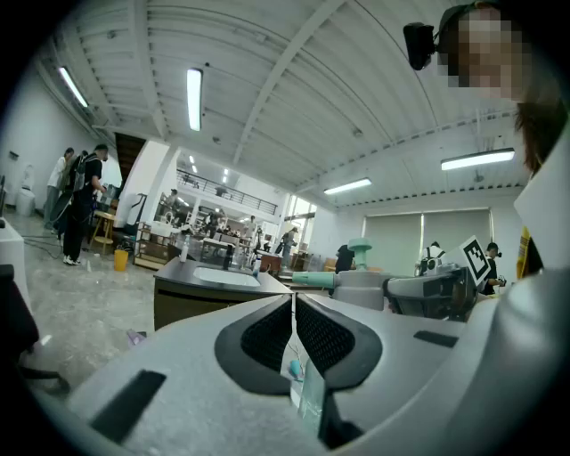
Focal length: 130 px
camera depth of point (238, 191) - 502.8cm
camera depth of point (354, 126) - 154.8cm
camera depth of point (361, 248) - 18.1cm
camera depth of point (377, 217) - 368.4cm
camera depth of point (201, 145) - 260.0cm
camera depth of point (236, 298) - 65.9cm
